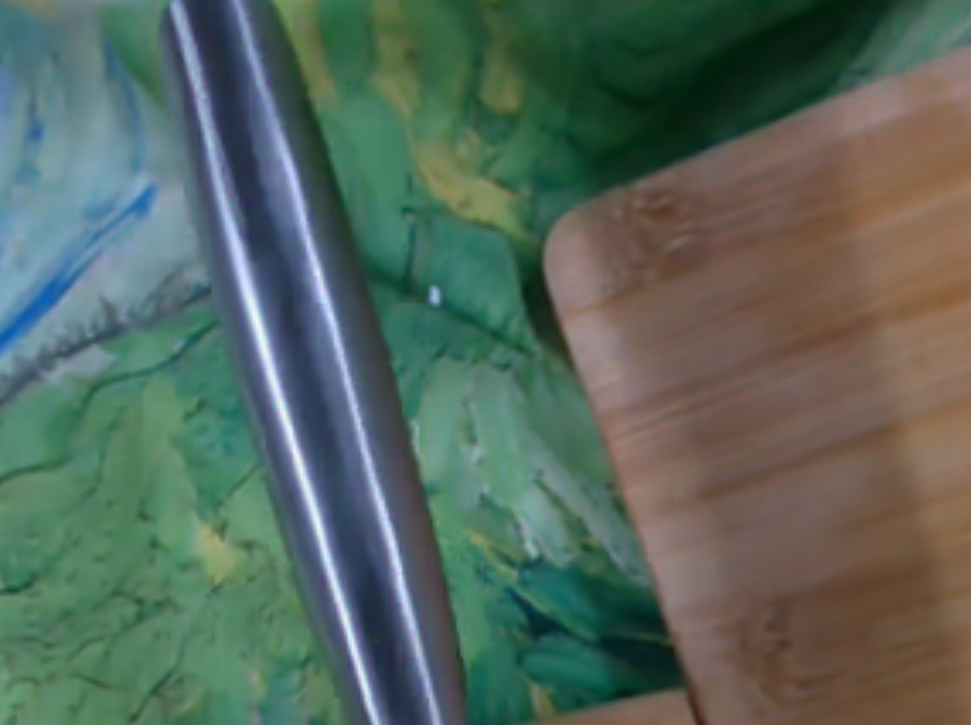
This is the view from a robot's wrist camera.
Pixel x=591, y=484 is 0.00 m above the tabletop.
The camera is 0.29 m above the tabletop.
